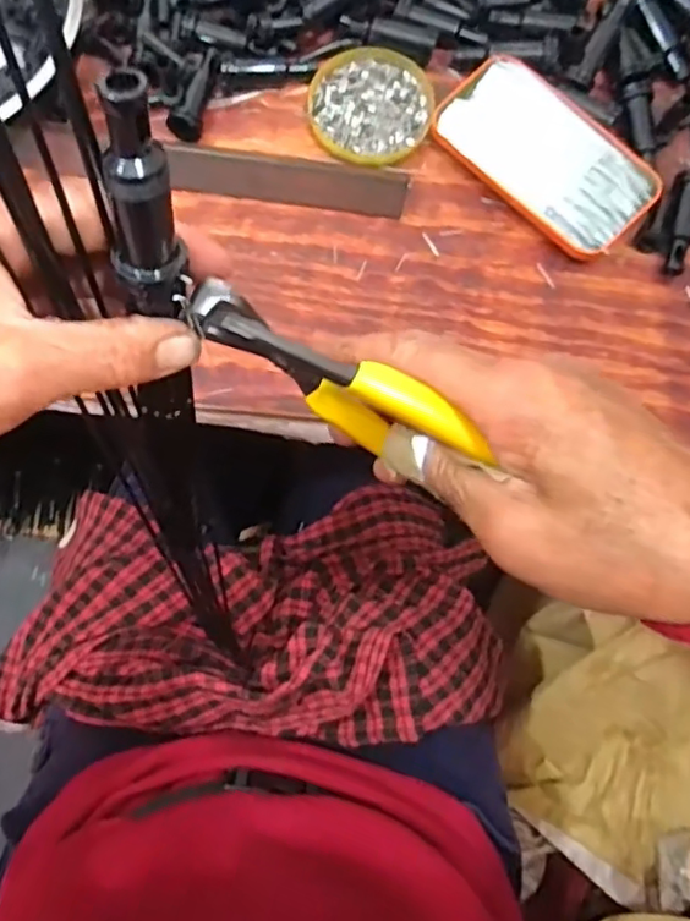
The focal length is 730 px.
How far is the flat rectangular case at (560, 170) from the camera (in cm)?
48.1
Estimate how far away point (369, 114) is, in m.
0.496
